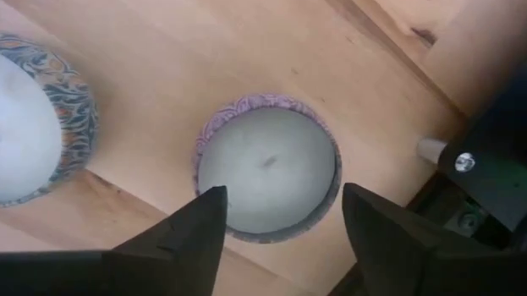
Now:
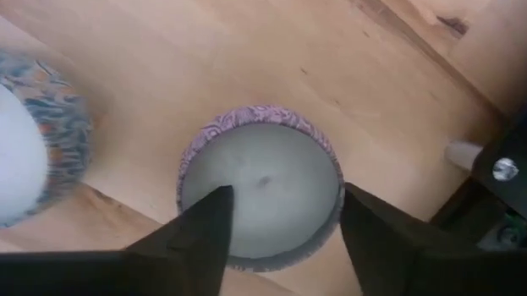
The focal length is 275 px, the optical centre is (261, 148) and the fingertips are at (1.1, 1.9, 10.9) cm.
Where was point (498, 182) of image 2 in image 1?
[460, 173]
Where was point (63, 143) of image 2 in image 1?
[75, 127]
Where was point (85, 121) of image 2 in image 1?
[94, 108]
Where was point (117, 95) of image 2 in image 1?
[120, 86]
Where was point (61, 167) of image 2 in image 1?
[72, 148]
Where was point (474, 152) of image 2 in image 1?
[440, 148]
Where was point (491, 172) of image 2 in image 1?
[454, 165]
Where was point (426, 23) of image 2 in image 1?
[402, 33]
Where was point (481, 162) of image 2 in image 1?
[445, 156]
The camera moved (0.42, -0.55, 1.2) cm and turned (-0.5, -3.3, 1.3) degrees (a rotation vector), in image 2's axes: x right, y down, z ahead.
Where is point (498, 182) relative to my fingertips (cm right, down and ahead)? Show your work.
In image 1: (460, 173)
Lens distortion: small
Without the rotation = (460, 173) rotated by (0.5, 3.3, -1.3) degrees = (486, 167)
Parallax in y = 167 − 182 = -15 px
Pixels from centre = 167 − 148 = 19 px
Depth = (focal length × move down − pixels from centre × move ahead) / parallax = (275 × (-0.55) − 19 × 1.2) / (-15) = (-151.25 − 22.8) / (-15) = -174.05 / (-15) = 11.6 cm
Right of the camera = (x − centre x) × depth / focal length = (498 − 261) × 11.6 / 275 = 10.0 cm
Down from the camera = (y − centre y) × depth / focal length = (182 − 148) × 11.6 / 275 = 1.4 cm
From the fingertips = (right, down, depth) − fingertips = (10.0, 1.4, 11.6) − (1.1, 1.9, 10.9) = (8.9, -0.5, 0.7) cm
Would the fingertips close on that exact spot? no
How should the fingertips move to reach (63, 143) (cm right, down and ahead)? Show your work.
In image 1: (75, 127)
Lens distortion: small
Without the rotation = (75, 127) rotated by (0.5, 3.3, -1.3) degrees = (97, 129)
Parallax in x = 97 − 63 = 34 px
Pixels from centre = 97 − 261 = -164 px
Depth = (focal length × move right − pixels from centre × move ahead) / parallax = (275 × 0.42 − (-164) × 1.2) / 34 = (115.5 − (-196.8)) / 34 = 312.3 / 34 = 9.2 cm
Right of the camera = (x − centre x) × depth / focal length = (63 − 261) × 9.2 / 275 = -6.6 cm
Down from the camera = (y − centre y) × depth / focal length = (143 − 148) × 9.2 / 275 = -0.2 cm
From the fingertips = (right, down, depth) − fingertips = (-6.6, -0.2, 9.2) − (1.1, 1.9, 10.9) = (-7.7, -2.1, -1.7) cm
Would the fingertips close on that exact spot? no
